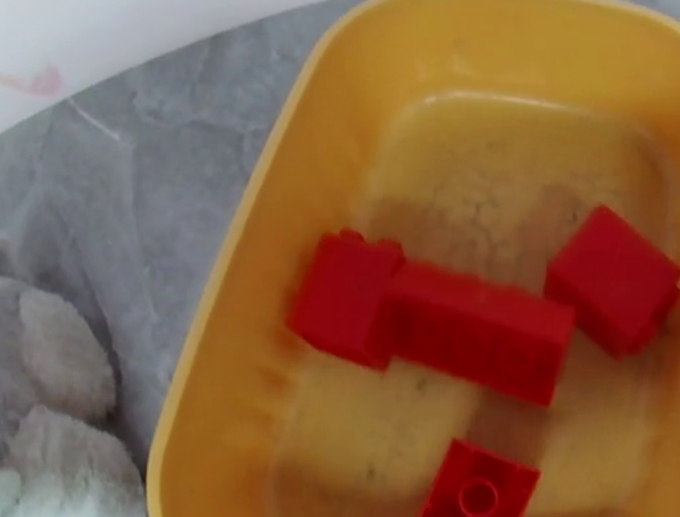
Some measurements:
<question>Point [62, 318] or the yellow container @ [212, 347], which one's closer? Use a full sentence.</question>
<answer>Comparing how far the yellow container @ [212, 347] and point [62, 318] are from the camera, the nearer is the yellow container @ [212, 347].</answer>
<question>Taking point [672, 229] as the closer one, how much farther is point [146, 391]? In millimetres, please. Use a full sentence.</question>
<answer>The additional distance from the camera to point [146, 391], beyond point [672, 229], is 53 mm.</answer>
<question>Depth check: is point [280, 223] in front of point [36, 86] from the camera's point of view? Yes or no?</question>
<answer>Yes.</answer>
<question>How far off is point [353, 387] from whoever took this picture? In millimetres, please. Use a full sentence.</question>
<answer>In this image, the depth of point [353, 387] is roughly 212 mm.</answer>
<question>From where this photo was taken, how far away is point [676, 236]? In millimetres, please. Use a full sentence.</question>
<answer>The depth of point [676, 236] is 191 mm.</answer>
